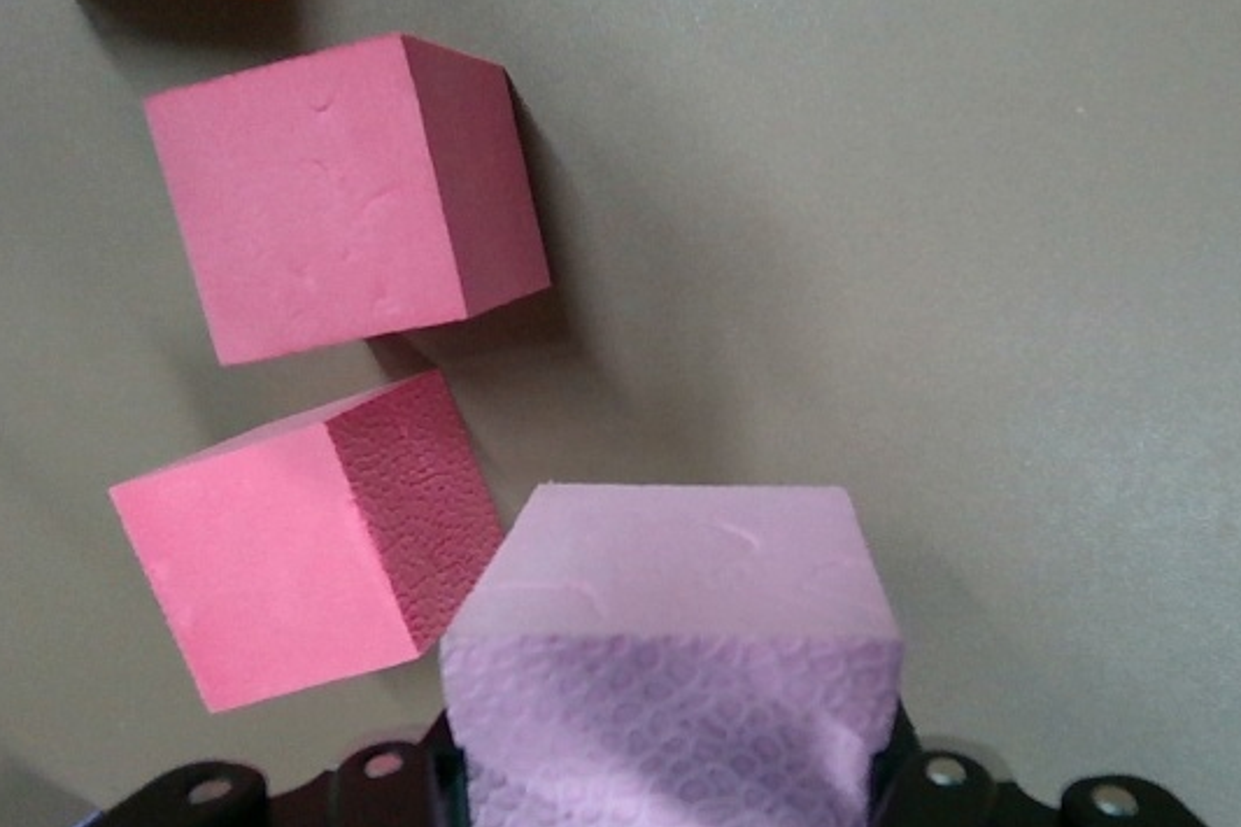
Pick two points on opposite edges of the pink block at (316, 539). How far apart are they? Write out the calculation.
Physical size ~ 6.2 cm
Opposite edges: (274, 425), (365, 672)
Size in pixels = sqrt((365 - 274)**2 + (672 - 425)**2) = 263 px
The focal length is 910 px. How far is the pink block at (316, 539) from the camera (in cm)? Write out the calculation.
Distance = focal length * physical size / size in pixels = 910 * 6.2 / 263 = 21.5 cm
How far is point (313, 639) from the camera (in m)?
0.21
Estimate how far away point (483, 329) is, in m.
0.25
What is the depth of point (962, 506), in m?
0.25
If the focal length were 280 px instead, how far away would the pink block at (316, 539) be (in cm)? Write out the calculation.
Distance = focal length * physical size / size in pixels = 280 * 6.2 / 263 = 6.6 cm
